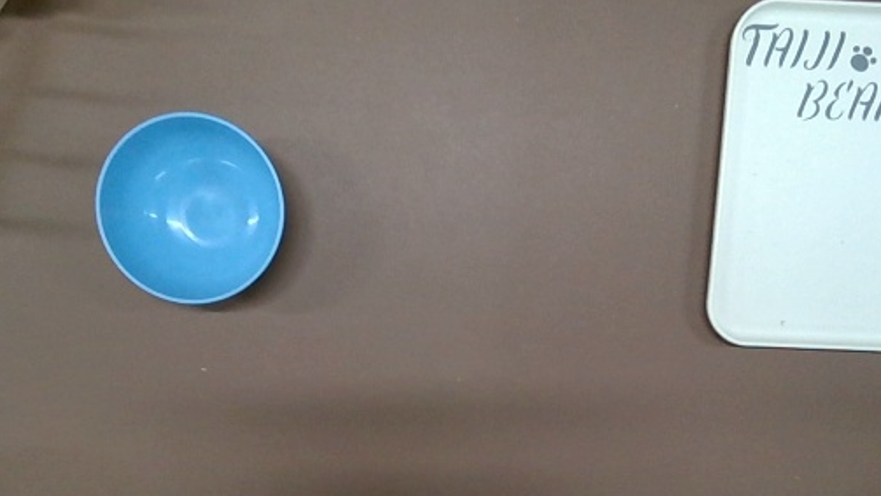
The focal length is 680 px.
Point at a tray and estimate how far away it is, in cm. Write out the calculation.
Location: (852, 216)
Edge pixels: (845, 348), (859, 3)
Apparent size = sqrt((859 - 845)^2 + (348 - 3)^2) = 345 px
True size ≈ 26.8 cm
Distance = focal length * true size / apparent size = 680 * 26.8 / 345 = 52.8 cm
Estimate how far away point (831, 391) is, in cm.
55.7
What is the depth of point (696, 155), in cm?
53.2
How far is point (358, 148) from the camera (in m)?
0.530
